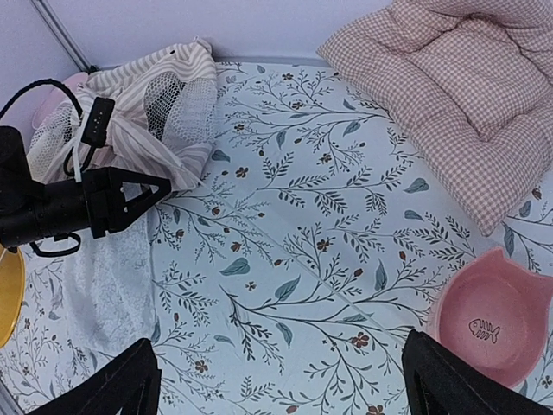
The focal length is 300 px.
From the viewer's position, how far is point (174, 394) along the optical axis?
255mm

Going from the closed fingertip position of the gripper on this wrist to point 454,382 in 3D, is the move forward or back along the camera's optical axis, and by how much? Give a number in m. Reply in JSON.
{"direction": "back", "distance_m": 0.031}

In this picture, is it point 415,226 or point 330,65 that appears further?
point 330,65

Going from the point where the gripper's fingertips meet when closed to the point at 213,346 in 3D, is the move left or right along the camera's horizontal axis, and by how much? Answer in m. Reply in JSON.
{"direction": "left", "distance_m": 0.067}

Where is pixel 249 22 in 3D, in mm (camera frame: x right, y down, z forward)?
(-50, -323, 449)

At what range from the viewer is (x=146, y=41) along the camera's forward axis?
55.5 cm

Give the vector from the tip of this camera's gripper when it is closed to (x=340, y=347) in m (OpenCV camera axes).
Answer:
(0.058, 0.082, 0.160)

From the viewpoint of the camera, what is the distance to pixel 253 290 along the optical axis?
297 millimetres

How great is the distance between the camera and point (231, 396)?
247 millimetres

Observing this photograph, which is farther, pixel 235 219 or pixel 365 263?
pixel 235 219

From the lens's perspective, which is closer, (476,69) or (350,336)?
(350,336)

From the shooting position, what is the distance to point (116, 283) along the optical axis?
0.33 meters

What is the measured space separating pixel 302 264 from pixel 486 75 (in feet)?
1.09

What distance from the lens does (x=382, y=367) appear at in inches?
9.29

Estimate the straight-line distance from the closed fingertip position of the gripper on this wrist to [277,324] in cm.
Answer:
19.4

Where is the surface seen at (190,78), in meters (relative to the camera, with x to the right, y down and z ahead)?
(-0.152, -0.222, 0.467)

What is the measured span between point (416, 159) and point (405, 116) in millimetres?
55

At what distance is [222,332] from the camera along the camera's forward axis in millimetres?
281

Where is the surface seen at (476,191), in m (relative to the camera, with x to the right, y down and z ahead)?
(0.195, -0.014, 0.245)

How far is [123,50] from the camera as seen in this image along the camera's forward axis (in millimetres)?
598

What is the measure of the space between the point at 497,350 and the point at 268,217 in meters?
0.29

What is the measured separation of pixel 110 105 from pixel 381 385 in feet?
1.27

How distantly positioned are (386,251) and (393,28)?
30.3cm

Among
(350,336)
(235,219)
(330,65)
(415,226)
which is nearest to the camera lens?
(350,336)

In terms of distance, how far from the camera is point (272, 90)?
1.435 feet

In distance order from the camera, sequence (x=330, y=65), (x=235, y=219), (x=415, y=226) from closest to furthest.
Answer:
(x=415, y=226)
(x=235, y=219)
(x=330, y=65)

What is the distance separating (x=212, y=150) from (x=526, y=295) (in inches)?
16.59
